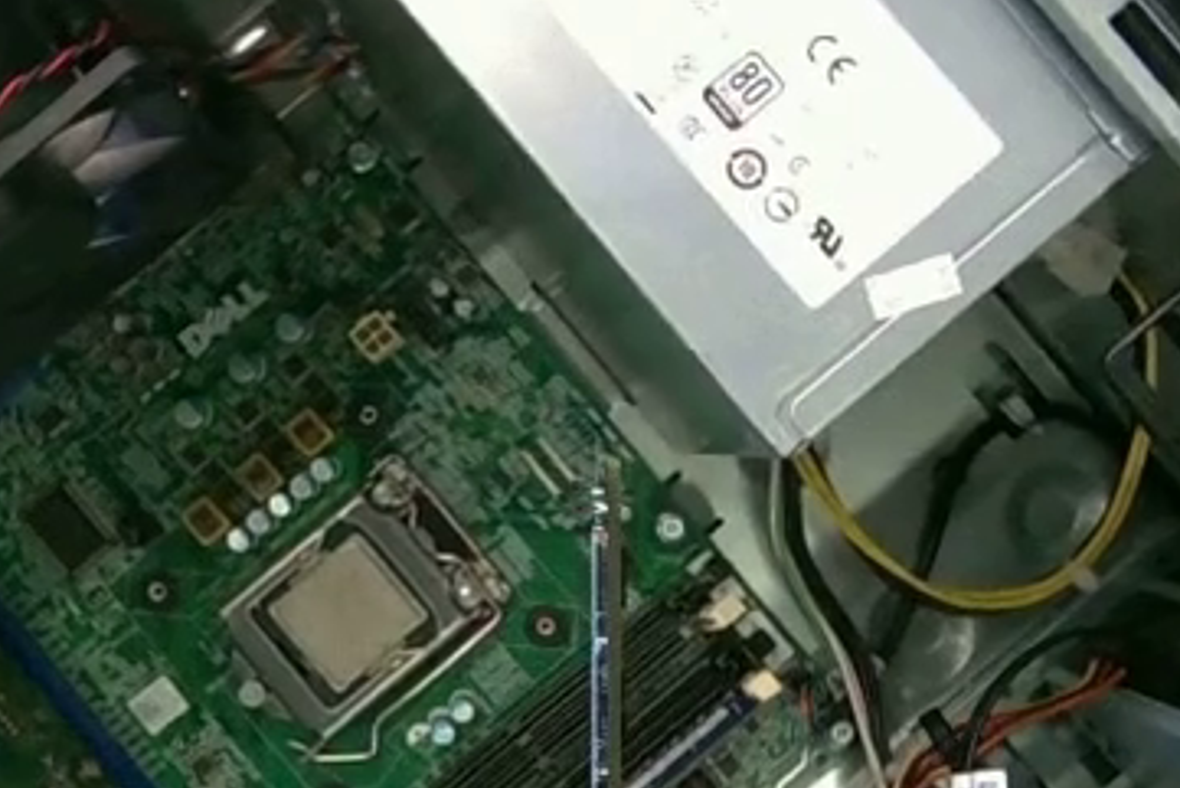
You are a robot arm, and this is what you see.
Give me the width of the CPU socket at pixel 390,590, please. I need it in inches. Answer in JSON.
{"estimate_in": 1.9}
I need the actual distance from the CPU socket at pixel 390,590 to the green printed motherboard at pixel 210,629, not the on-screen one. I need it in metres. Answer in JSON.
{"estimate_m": 0.051}
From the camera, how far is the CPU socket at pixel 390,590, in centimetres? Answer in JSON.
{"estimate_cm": 34.8}
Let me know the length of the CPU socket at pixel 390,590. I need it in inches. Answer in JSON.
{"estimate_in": 2.7}
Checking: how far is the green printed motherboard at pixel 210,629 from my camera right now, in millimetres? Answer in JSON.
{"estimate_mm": 352}
